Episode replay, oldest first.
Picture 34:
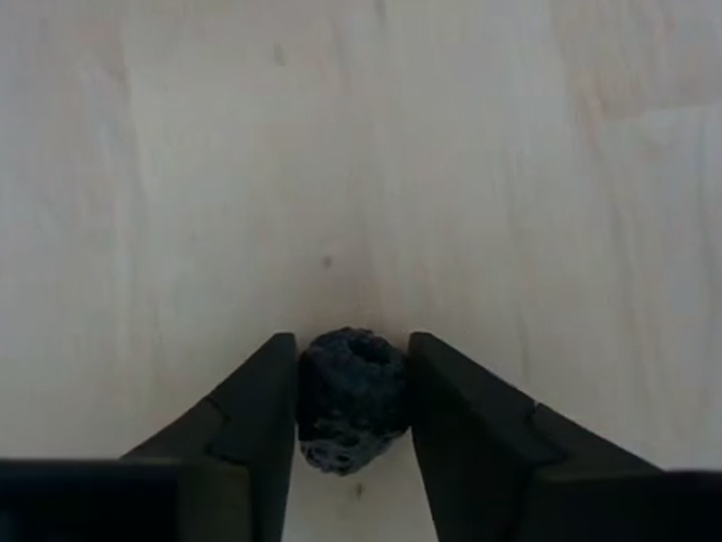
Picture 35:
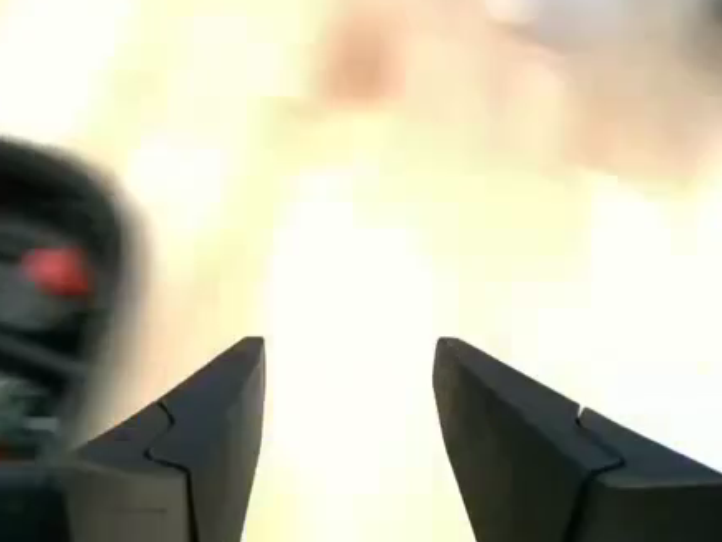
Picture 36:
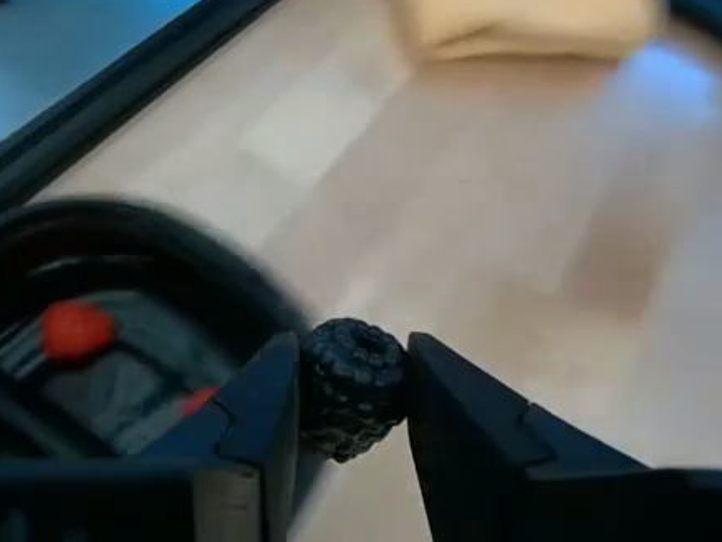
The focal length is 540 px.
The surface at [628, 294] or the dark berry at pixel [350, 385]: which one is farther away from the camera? the surface at [628, 294]
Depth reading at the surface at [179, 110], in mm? about 294 mm
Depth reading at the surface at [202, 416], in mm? about 69 mm
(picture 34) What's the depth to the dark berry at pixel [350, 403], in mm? about 95 mm
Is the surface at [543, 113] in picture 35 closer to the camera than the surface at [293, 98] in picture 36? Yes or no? no
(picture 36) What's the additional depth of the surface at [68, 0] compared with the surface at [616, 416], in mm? about 1071 mm
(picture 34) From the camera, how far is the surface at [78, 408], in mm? about 105 mm
